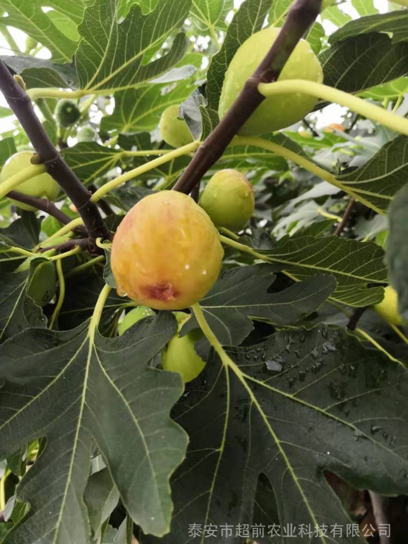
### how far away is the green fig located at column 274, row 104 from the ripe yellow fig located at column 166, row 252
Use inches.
3.3 in

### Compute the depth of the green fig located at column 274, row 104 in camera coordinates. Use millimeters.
310 mm

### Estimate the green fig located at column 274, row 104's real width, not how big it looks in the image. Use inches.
2.0 in

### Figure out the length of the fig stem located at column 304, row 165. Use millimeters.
84 mm

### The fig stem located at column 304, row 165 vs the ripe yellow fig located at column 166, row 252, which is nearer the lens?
the ripe yellow fig

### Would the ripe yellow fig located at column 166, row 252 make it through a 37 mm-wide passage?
no

